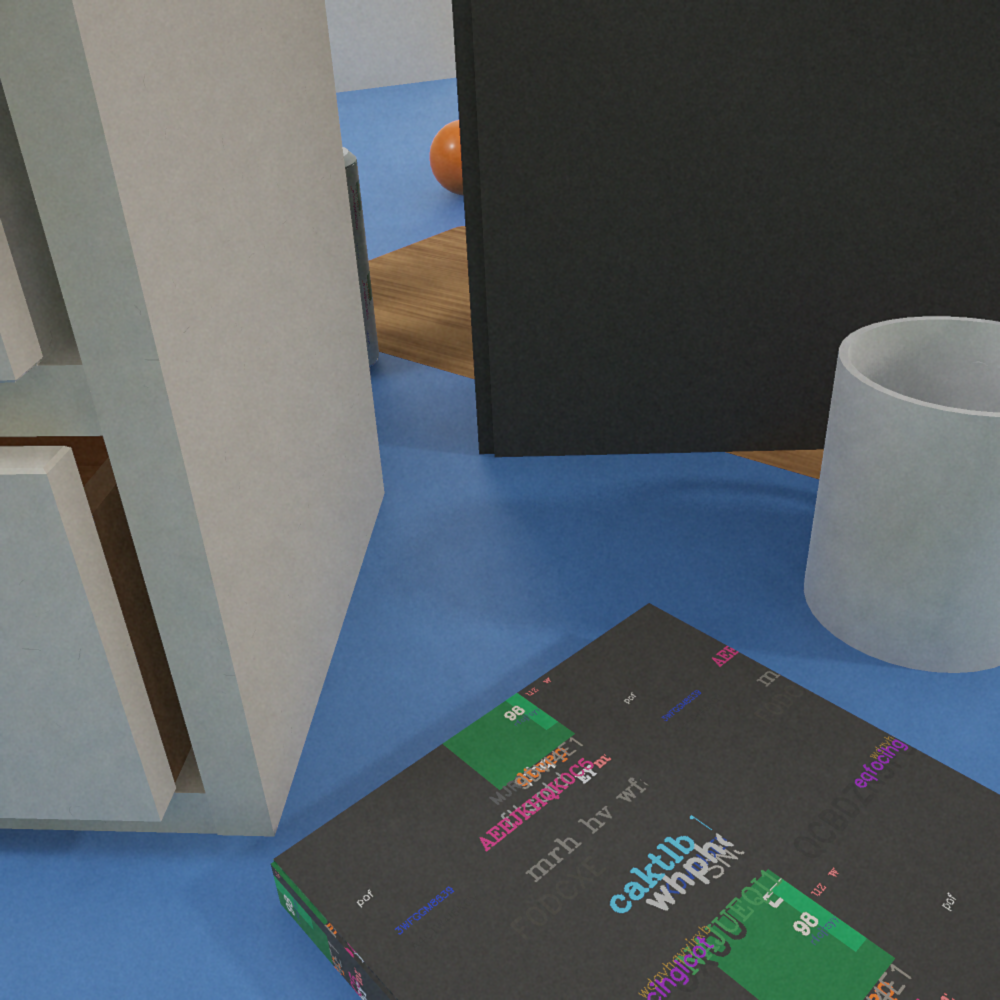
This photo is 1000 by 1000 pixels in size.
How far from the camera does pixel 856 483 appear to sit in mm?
320

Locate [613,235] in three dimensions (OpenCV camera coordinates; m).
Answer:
(0.049, -0.114, 0.417)

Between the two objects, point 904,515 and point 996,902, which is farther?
point 904,515

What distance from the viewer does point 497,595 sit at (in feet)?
1.25

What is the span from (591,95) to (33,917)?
34.4cm

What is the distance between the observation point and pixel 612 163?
40.2cm

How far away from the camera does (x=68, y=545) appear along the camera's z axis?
21.9cm

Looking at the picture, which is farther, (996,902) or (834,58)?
(834,58)

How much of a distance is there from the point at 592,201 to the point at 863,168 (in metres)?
0.11

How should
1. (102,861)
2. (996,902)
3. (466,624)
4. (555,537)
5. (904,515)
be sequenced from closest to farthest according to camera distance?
(996,902) < (102,861) < (904,515) < (466,624) < (555,537)

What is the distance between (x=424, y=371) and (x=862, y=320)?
9.73 inches

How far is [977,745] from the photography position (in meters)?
0.30

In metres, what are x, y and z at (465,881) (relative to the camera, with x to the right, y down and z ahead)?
(-0.009, 0.098, 0.248)

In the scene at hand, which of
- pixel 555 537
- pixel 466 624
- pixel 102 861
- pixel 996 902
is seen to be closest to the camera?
pixel 996 902

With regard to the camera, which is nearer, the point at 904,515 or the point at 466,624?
the point at 904,515

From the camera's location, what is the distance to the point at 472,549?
0.41m

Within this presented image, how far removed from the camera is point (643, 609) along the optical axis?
340 millimetres

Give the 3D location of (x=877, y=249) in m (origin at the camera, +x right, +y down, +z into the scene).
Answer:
(0.163, -0.108, 0.417)

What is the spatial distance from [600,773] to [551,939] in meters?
0.05

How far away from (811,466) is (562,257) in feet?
0.50

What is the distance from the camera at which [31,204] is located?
20.7cm

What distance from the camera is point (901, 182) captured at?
0.40 meters

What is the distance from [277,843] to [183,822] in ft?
0.09
